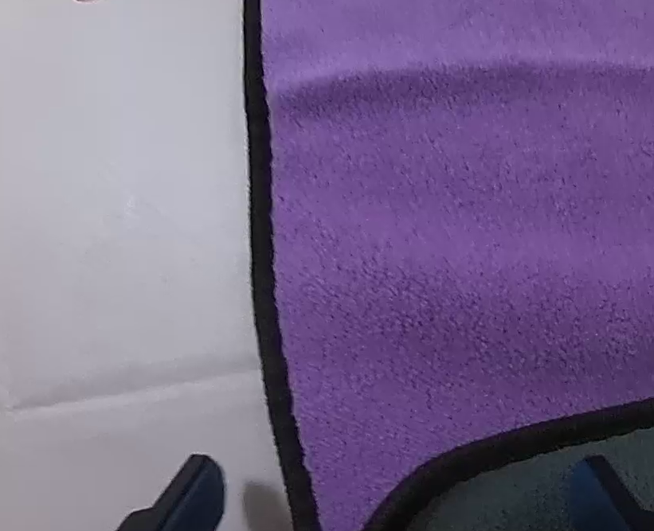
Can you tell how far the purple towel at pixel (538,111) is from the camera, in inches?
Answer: 5.6
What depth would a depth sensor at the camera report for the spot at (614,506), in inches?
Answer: 2.9
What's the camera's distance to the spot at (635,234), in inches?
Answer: 5.0
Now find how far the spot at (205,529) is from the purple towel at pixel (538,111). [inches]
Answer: 5.9
